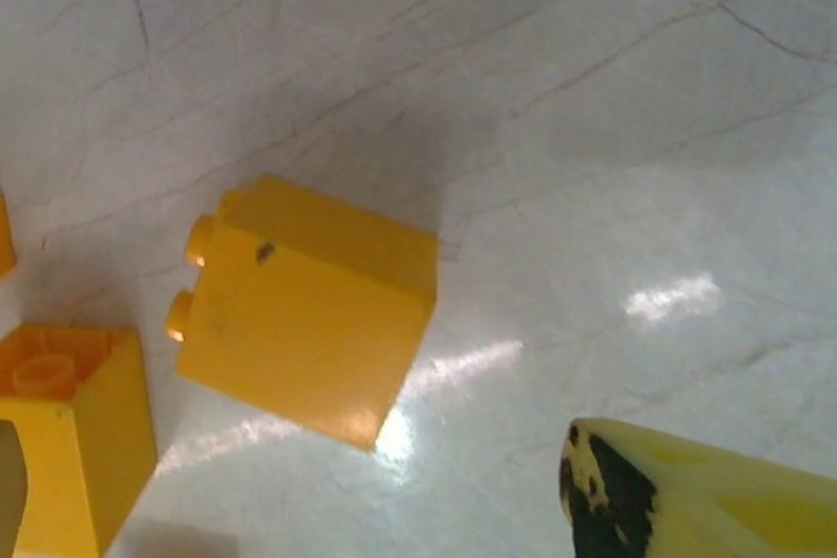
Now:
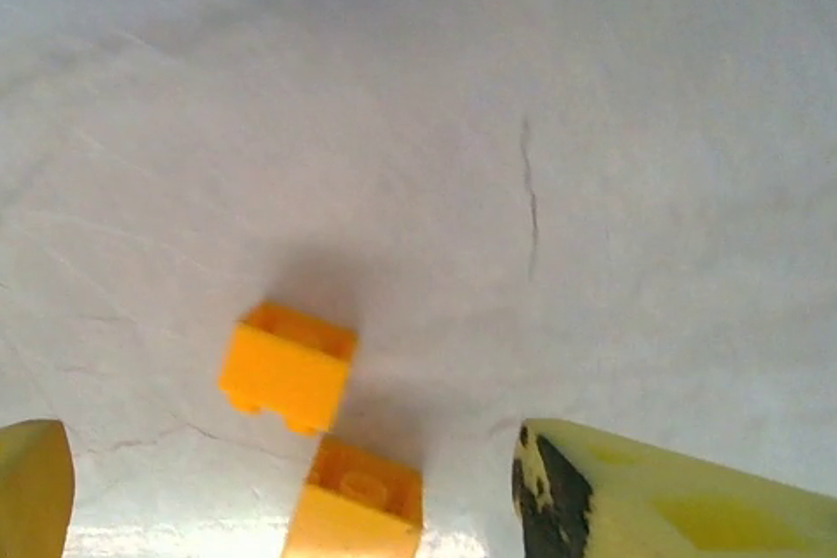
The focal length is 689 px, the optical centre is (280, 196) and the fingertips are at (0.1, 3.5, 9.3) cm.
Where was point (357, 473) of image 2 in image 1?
[37, 358]
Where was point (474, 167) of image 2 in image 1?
out of view
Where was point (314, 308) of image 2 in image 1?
out of view
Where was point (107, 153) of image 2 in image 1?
out of view
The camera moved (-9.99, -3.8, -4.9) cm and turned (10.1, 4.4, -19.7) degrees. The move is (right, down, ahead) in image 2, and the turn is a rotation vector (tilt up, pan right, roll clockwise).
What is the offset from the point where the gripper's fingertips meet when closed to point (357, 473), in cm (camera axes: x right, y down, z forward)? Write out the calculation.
In image 1: (37, 358)
Lens distortion: small
With the camera's turn undone = (37, 358) rotated by (-10.1, -4.4, 19.7) degrees = (-103, 387)
Parallax in x = -103 − 357 = -460 px
Pixels from centre = -103 − 280 = -383 px
Depth = (focal length × move right − pixels from centre × move ahead) ÷ parallax = (689 × (-9.99) − (-383) × (-4.9)) ÷ (-460) = (-6883.11 − 1876.7) ÷ (-460) = -8759.81 ÷ (-460) = 19.0 cm
Right of the camera = (x − centre x) × depth ÷ focal length = (357 − 280) × 19.0 ÷ 689 = 2.1 cm
Down from the camera = (y − centre y) × depth ÷ focal length = (473 − 196) × 19.0 ÷ 689 = 7.6 cm
From the fingertips = (right, down, depth) − fingertips = (2.1, 7.6, 19.0) − (0.1, 3.5, 9.3) = (2.0, 4.1, 9.7) cm
Between the fingers? no
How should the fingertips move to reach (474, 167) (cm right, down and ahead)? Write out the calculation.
In image 1: out of view, so can't triangulate
Estimated depth ≈ 19.3 cm
Right of the camera = (x − centre x) × depth ÷ focal length = (474 − 280) × 19.3 ÷ 689 = 5.4 cm
Down from the camera = (y − centre y) × depth ÷ focal length = (167 − 196) × 19.3 ÷ 689 = -0.8 cm
From the fingertips = (right, down, depth) − fingertips = (5.4, -0.8, 19.3) − (0.1, 3.5, 9.3) = (5.3, -4.3, 10.0) cm
Between the fingers? no
